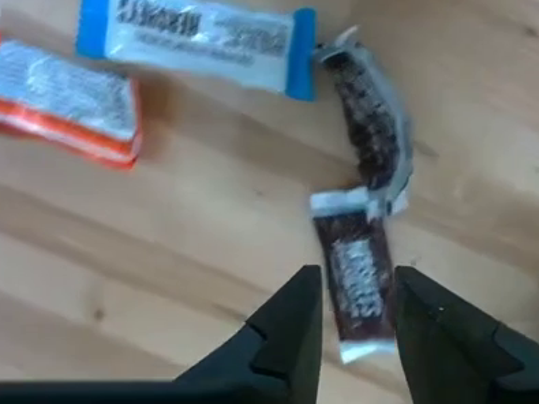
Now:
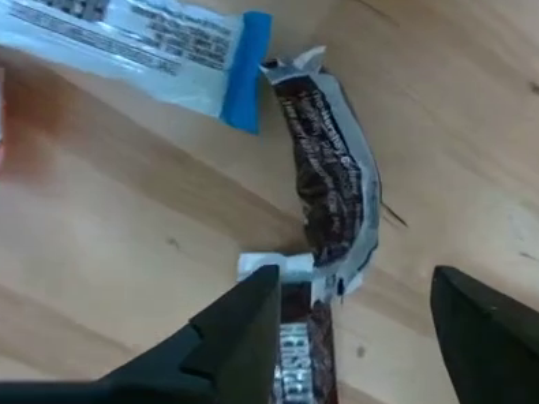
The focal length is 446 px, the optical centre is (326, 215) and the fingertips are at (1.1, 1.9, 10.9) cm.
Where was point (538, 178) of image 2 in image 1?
out of view
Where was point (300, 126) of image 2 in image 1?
[346, 89]
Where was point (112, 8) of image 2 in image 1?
[202, 25]
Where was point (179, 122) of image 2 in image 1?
[255, 101]
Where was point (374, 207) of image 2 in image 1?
[408, 141]
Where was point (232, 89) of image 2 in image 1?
[291, 70]
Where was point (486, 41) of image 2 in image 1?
[482, 1]
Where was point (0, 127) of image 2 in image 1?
[136, 121]
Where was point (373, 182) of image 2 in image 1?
[404, 122]
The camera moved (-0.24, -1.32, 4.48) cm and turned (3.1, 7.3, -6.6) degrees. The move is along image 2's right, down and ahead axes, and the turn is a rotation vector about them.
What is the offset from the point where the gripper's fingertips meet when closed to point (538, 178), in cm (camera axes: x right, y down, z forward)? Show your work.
In image 1: out of view, so can't triangulate
Depth by eye ≈ 14.7 cm
Right of the camera = (x - centre x) · depth / focal length = (538 - 326) · 14.7 / 446 = 7.0 cm
Down from the camera = (y - centre y) · depth / focal length = (178 - 215) · 14.7 / 446 = -1.2 cm
Offset = (right, down, depth) - fingertips = (7.0, -1.2, 14.7) - (1.1, 1.9, 10.9) = (5.9, -3.1, 3.8) cm
If I closed now, would that point be between the fingertips? no
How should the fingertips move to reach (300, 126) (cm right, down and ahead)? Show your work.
In image 1: (346, 89)
Lens distortion: small
Corrected for the turn = (346, 89) rotated by (-3.1, -7.3, 6.6) degrees = (302, 114)
Shift in y = 114 - 126 = -12 px
Pixels from centre = 114 - 215 = -101 px
Depth = (focal length · move down - pixels from centre · move ahead) / shift = (446 · (-1.32) - (-101) · 4.48) / (-12) = (-588.72 - (-452.48)) / (-12) = -136.24 / (-12) = 11.4 cm
Right of the camera = (x - centre x) · depth / focal length = (300 - 326) · 11.4 / 446 = -0.7 cm
Down from the camera = (y - centre y) · depth / focal length = (126 - 215) · 11.4 / 446 = -2.3 cm
Offset = (right, down, depth) - fingertips = (-0.7, -2.3, 11.4) - (1.1, 1.9, 10.9) = (-1.8, -4.2, 0.5) cm
If I closed now, would that point be between the fingertips? no
